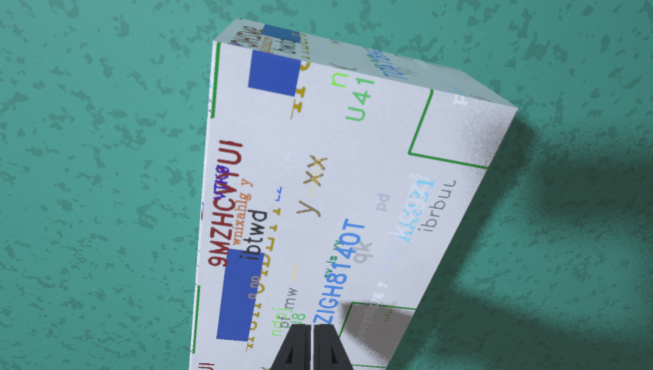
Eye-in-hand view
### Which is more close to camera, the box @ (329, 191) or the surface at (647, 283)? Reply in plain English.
Closer: the box @ (329, 191)

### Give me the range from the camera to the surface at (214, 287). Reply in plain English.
It's 11.8 cm away.

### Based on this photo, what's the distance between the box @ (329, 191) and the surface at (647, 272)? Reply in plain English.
Just about 19.1 cm.

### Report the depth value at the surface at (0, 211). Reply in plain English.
Maybe 14.5 cm.

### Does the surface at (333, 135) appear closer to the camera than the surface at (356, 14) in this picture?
yes

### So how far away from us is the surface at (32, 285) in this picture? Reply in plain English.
That's 16.5 cm.

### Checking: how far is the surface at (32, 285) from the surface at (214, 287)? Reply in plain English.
approx 10.7 cm

